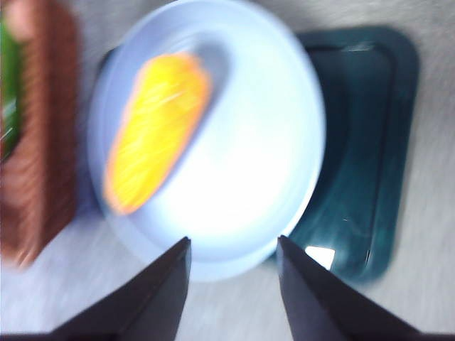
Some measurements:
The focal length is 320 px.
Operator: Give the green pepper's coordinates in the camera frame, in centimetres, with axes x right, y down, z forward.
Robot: (-23.4, -9.6, 33.7)
